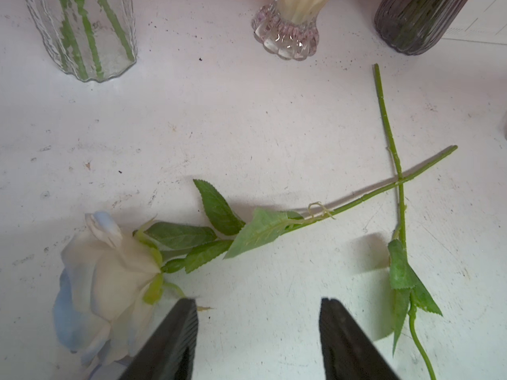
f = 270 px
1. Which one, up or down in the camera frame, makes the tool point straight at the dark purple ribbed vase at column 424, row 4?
up
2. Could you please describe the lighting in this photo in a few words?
Soft, fairly even light
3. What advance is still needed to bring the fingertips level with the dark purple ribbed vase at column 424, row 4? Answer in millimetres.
360 millimetres
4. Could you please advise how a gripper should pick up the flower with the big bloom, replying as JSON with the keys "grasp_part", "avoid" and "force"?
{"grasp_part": "green stem", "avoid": "petals", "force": "gentle"}
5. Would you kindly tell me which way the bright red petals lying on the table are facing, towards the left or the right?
The petals are not bright red but white with pale blue edges, and the bloom faces the left side of the photo.
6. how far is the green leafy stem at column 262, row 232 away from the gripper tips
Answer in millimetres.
102 millimetres
